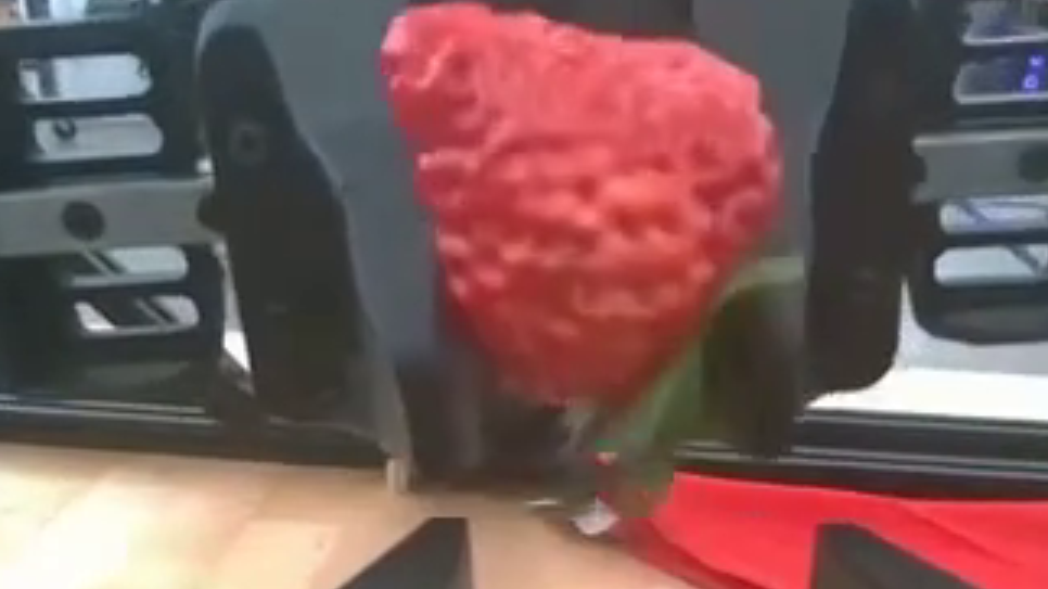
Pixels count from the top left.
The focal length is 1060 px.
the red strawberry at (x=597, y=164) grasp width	2.9 cm
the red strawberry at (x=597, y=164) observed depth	8.3 cm
